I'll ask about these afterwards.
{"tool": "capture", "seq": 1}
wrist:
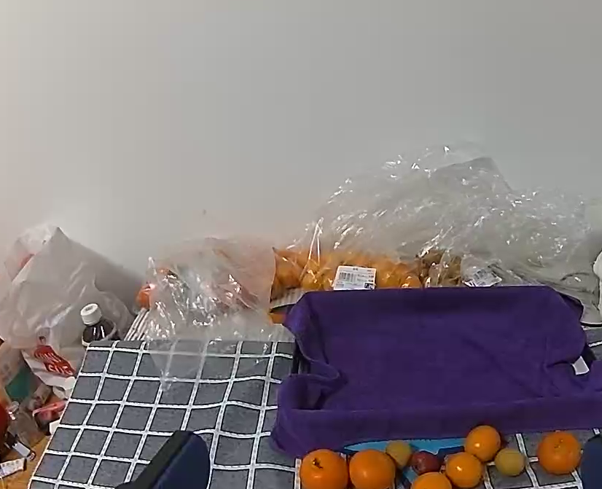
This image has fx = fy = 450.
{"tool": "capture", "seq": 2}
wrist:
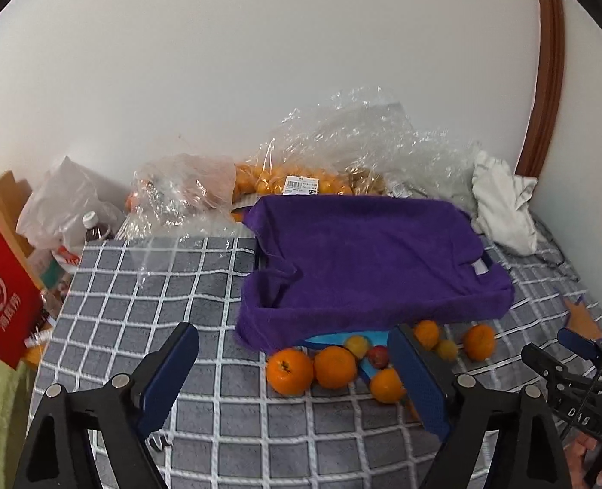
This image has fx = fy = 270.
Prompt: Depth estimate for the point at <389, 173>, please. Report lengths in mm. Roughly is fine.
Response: 449

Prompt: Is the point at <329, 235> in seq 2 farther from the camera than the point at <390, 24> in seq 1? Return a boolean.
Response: false

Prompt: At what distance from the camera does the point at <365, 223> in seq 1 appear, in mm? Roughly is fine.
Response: 649

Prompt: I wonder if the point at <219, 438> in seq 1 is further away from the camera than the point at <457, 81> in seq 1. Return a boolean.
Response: false

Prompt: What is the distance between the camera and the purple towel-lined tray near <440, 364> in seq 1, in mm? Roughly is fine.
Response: 467

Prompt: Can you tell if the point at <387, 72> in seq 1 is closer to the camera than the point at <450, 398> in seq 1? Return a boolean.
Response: false

